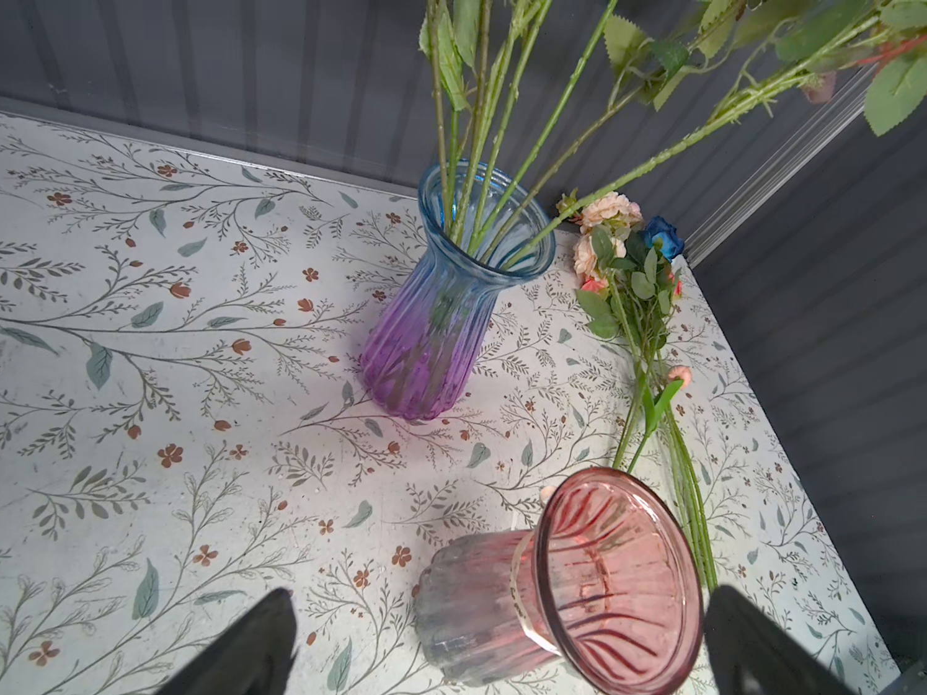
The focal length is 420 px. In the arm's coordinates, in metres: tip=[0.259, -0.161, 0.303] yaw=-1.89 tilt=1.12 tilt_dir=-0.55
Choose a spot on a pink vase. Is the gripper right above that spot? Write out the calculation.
Pink vase: at (526, 600)
Going straight down, the gripper lands at: (335, 663)
Error right in the image ≈ 0.061 m
Error up in the image ≈ 0.018 m
Image right, in the arm's axes = (cos(yaw), sin(yaw)) = (cos(-1.89), sin(-1.89)) = (-0.314, -0.949)
Image up, in the arm's axes = (-sin(yaw), cos(yaw)) = (0.949, -0.314)
Move = error right · image right + error up · image up = 0.061 · (-0.314, -0.949) + 0.018 · (0.949, -0.314) = (-0.002, -0.064) m
Goal = tip + move = (0.259, -0.161) + (-0.002, -0.064) = (0.257, -0.225) m
Distance to move = √((-0.002)² + (-0.064)²) = 0.064 m
Lined up (within 0.02 m)? 0.064 ≥ 0.02, so no
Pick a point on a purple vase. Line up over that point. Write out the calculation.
Purple vase: at (427, 334)
Going straight down, the gripper lands at: (335, 663)
Error right in the image ≈ 0.013 m
Error up in the image ≈ 0.199 m
Image right, in the arm's axes = (cos(yaw), sin(yaw)) = (cos(-1.89), sin(-1.89)) = (-0.314, -0.949)
Image up, in the arm's axes = (-sin(yaw), cos(yaw)) = (0.949, -0.314)
Move = error right · image right + error up · image up = 0.013 · (-0.314, -0.949) + 0.199 · (0.949, -0.314) = (0.185, -0.075) m
Goal = tip + move = (0.259, -0.161) + (0.185, -0.075) = (0.444, -0.236) m
Distance to move = √(0.185² + (-0.075)²) = 0.200 m
Lined up before the move (within 0.02 m)? 0.200 ≥ 0.02, so no
